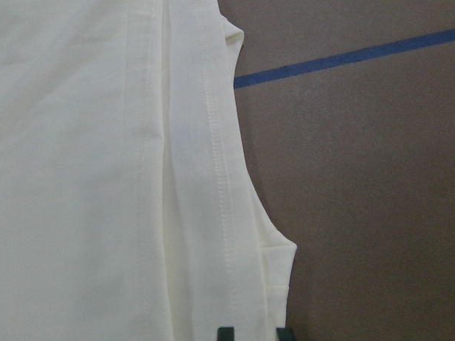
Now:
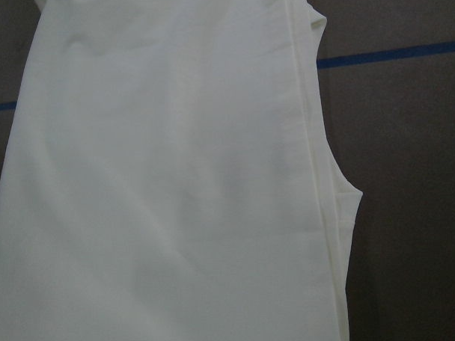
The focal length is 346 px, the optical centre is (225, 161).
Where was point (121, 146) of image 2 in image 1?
[8, 212]
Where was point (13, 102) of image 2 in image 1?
out of view
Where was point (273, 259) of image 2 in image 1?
out of view
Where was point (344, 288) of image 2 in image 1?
out of view
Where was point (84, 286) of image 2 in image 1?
out of view
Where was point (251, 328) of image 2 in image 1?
out of view
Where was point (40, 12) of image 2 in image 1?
out of view
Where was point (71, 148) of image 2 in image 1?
out of view
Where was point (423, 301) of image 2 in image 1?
out of view
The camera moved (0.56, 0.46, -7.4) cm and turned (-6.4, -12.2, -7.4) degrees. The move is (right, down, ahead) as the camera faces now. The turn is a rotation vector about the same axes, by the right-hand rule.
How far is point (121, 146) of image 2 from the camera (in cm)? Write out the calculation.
Match in image 1: (8, 212)
Lens distortion: small
Corrected for the turn = (8, 212) rotated by (6.4, 12.2, 7.4) degrees = (99, 149)
Shift in x = 99 - 121 = -22 px
Pixels from centre = 99 - 225 = -126 px
Depth = (focal length * move right - pixels from centre * move ahead) / shift = (346 * 0.56 - (-126) * (-7.4)) / (-22) = (193.76 - 932.4) / (-22) = -738.64 / (-22) = 33.6 cm
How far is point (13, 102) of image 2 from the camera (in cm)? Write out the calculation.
Match in image 1: out of view, so can't triangulate
Depth ≈ 39.8 cm
